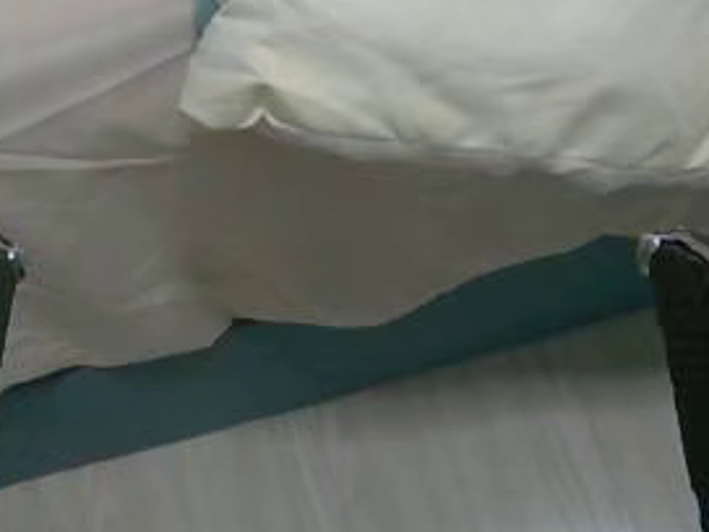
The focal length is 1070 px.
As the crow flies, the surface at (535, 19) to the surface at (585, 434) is 19in.
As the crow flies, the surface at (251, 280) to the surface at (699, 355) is 19in.
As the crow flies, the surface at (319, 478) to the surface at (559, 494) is 7in.
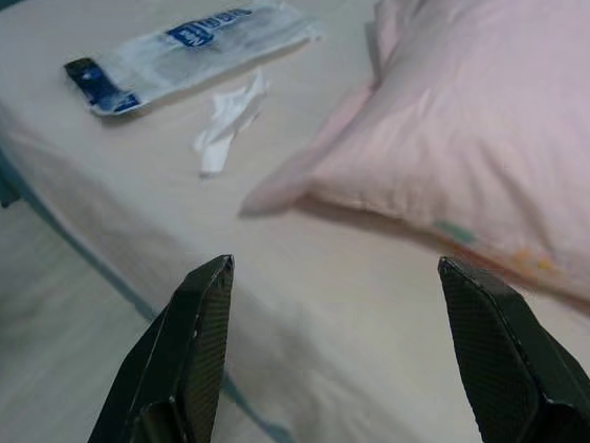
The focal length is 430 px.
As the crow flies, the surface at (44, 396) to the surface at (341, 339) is 27in.
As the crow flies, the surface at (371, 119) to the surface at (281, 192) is 4in.
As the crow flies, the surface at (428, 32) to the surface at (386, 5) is 8in.
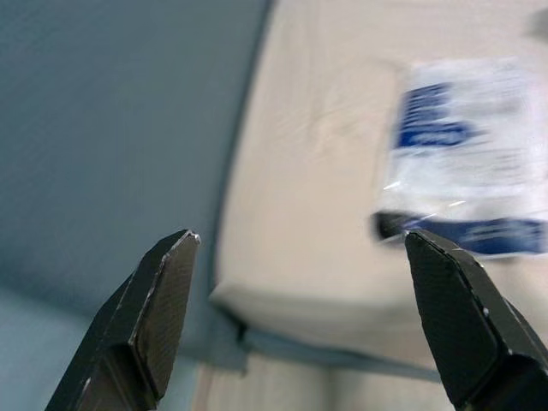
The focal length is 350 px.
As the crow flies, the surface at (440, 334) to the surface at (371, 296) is 13in.
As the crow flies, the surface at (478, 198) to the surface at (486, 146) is 3in.
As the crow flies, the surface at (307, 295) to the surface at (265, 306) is 2in.
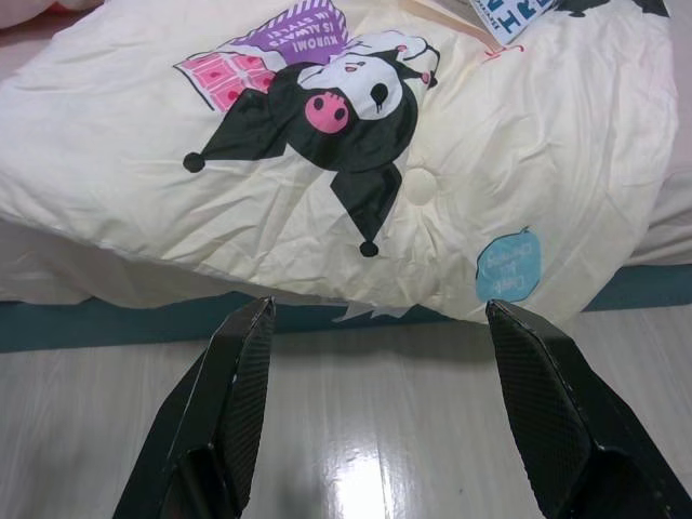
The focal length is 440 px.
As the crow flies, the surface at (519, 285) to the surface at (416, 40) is 11in.
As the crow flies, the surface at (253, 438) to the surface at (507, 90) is 18in.
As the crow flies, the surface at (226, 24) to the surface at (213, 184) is 8in.
